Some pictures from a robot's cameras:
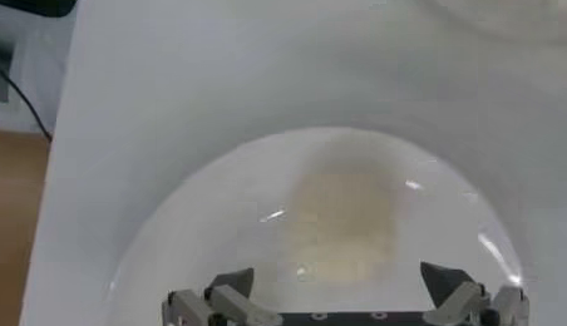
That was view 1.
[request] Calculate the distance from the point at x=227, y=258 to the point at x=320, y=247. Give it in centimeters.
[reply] 7
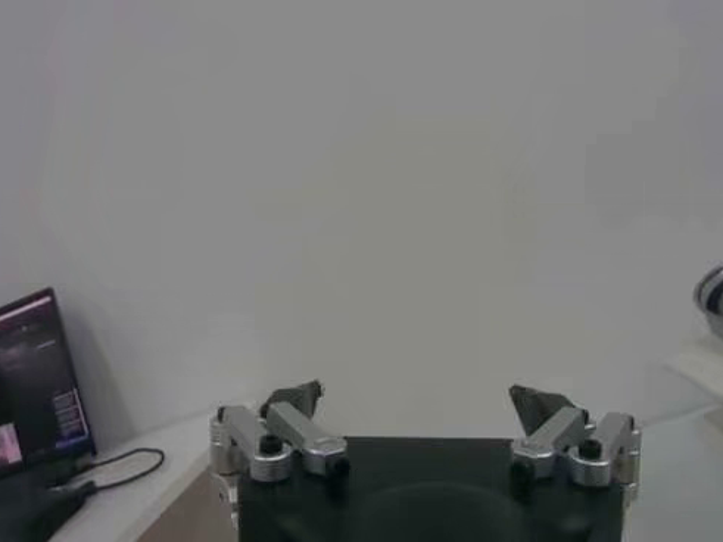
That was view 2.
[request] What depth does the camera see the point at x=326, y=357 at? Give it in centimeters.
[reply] 72
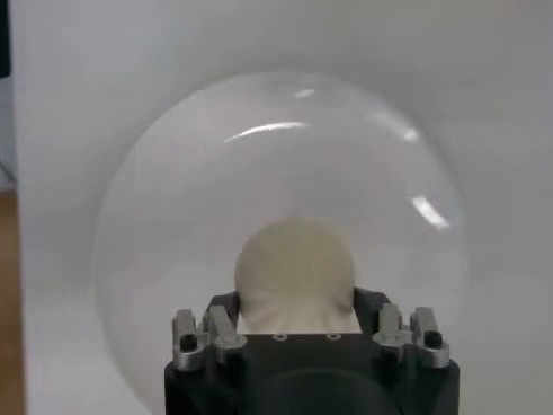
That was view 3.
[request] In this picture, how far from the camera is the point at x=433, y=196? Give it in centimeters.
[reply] 34
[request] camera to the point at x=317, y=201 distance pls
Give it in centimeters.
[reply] 33
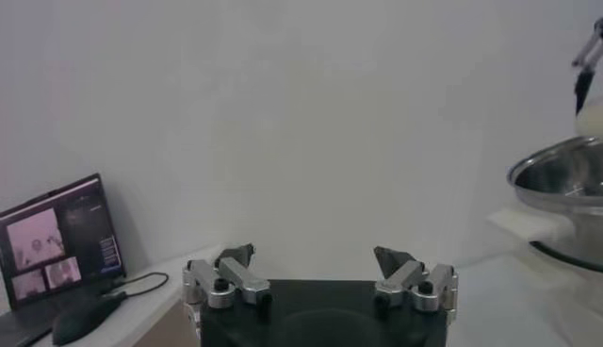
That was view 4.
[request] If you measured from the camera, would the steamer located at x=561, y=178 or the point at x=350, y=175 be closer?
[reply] steamer located at x=561, y=178
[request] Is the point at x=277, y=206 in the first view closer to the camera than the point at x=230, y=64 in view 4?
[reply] Yes
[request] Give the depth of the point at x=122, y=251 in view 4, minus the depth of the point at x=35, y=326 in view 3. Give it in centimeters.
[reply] 51
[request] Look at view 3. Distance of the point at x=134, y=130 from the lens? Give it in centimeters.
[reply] 31
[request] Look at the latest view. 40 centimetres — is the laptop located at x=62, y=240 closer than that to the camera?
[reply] No
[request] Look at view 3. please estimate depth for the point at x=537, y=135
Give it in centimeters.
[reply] 39
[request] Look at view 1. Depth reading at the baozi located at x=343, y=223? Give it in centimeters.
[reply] 31
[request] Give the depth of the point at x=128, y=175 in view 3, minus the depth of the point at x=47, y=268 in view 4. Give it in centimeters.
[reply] -51
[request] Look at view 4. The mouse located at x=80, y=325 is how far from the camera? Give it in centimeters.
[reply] 46
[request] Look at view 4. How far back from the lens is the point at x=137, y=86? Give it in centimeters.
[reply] 74
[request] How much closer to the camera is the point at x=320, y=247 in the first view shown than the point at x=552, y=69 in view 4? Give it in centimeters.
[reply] 27
